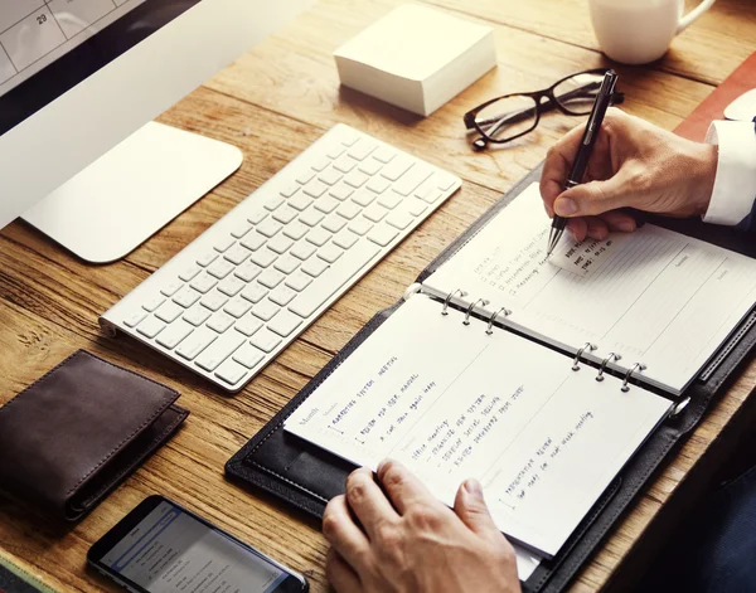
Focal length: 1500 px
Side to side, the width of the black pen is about 1.0 cm.
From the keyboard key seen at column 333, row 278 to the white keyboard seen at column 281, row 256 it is 5.1 cm.
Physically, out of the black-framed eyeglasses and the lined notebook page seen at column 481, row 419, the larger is the lined notebook page.
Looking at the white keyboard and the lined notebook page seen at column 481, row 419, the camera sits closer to the lined notebook page.
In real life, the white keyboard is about 25.0 cm long.
